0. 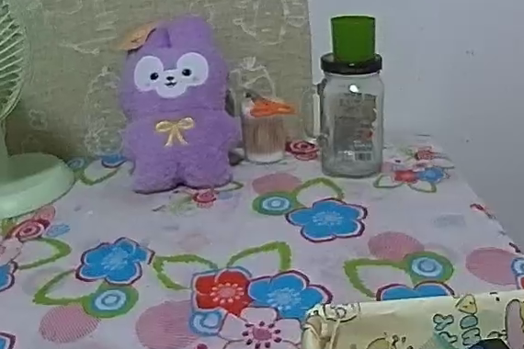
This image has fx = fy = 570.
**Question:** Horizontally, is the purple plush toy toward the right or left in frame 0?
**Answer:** Left

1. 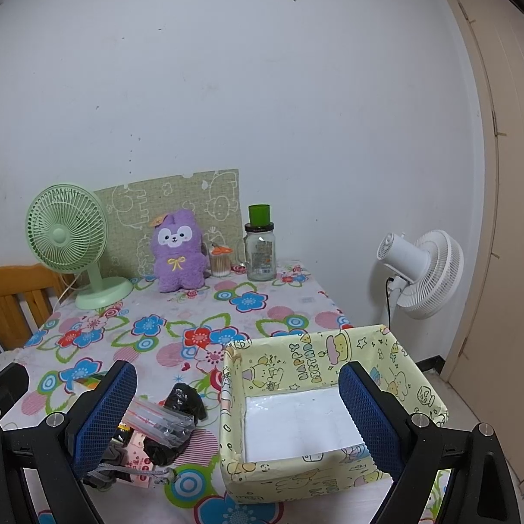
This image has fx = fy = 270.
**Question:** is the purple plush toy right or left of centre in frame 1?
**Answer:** Left

